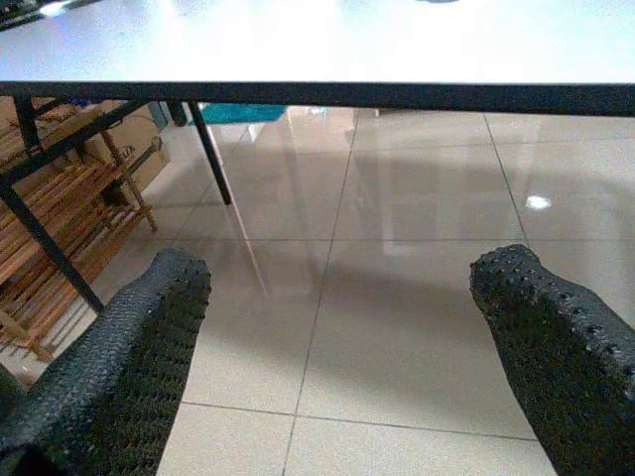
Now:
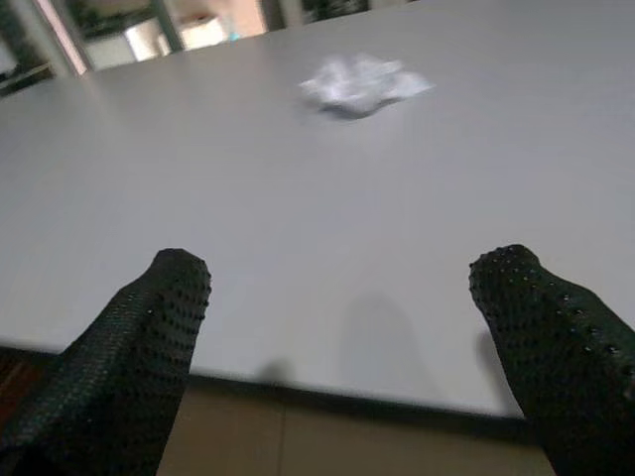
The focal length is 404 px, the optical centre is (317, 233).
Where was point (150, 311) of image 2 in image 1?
on the gripper
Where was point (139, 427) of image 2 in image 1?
on the gripper
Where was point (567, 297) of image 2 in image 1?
on the gripper
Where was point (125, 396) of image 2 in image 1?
on the gripper
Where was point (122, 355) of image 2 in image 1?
on the gripper
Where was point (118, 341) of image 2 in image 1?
on the gripper
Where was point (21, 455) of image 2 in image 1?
on the gripper
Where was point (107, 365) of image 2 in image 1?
on the gripper
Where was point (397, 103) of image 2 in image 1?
out of view
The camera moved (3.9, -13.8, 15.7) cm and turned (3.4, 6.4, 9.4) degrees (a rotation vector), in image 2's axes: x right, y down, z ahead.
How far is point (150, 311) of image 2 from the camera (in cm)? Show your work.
In image 1: it moves with the camera, so can't triangulate
Depth by eye ≈ 6.0 cm
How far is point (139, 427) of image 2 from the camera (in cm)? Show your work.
In image 1: it moves with the camera, so can't triangulate
Depth by eye ≈ 5.5 cm
